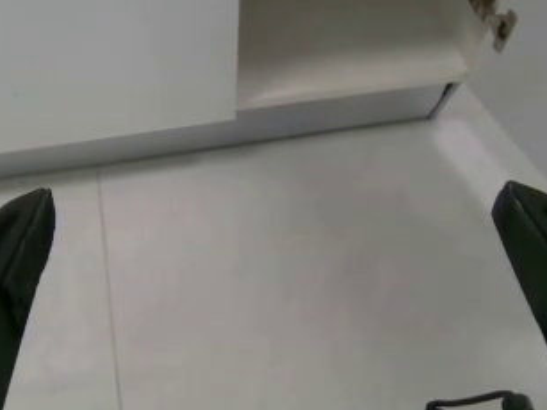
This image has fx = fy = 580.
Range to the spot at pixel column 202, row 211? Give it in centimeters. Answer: Its depth is about 86.5 cm.
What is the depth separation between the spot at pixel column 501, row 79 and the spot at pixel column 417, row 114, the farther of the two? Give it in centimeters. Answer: 14.6 cm farther.
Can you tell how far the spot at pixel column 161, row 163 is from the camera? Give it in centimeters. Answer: The depth is 92.0 cm.
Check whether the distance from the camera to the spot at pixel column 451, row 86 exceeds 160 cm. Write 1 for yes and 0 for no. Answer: 0
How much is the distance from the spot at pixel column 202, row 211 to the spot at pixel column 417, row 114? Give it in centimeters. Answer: Best guess: 40.8 cm.
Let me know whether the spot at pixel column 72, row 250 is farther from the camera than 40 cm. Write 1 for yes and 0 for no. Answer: 1
